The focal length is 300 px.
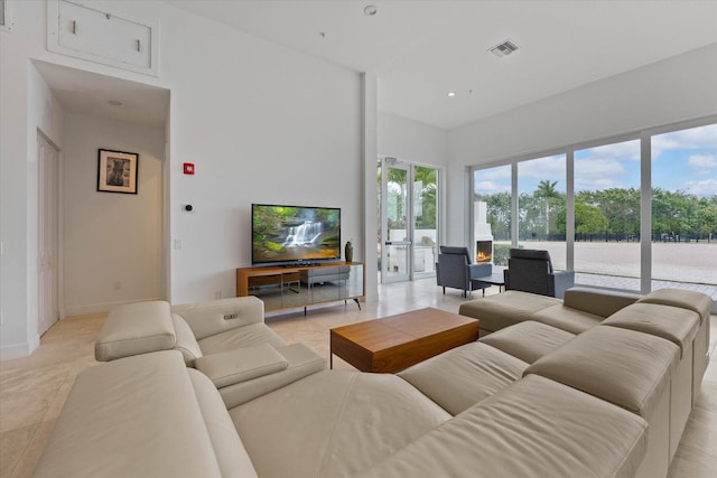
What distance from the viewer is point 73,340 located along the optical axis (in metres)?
3.08

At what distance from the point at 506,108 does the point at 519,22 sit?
2.64 metres

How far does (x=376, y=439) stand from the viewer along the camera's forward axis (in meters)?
0.96

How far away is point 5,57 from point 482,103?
6.39 metres

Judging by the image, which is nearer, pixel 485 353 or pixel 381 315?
pixel 485 353

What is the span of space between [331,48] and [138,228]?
376 centimetres

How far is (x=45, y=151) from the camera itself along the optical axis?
3326mm

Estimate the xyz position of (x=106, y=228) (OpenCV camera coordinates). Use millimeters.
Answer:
(-3484, -140, 4164)

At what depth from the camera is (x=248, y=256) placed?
12.7 ft

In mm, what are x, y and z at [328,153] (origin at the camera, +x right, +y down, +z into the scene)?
(-444, -1273, 4496)

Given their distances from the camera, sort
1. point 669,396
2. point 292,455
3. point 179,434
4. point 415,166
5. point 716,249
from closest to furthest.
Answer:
point 179,434
point 292,455
point 669,396
point 716,249
point 415,166

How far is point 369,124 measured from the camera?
4793 mm

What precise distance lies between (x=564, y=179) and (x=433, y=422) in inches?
231

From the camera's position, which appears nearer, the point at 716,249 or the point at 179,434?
the point at 179,434

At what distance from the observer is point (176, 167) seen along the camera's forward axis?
339 centimetres

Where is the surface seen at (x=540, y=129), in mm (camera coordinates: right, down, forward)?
(3388, -2043, 5594)

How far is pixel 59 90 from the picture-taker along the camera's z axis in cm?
330

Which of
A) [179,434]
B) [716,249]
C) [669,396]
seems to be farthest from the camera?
[716,249]

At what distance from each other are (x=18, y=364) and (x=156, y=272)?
2074 millimetres

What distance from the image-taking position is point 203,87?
3531mm

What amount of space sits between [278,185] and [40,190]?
2448 millimetres

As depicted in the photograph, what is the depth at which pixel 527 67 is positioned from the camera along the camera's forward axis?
4492 millimetres

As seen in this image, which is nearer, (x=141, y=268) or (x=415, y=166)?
(x=141, y=268)
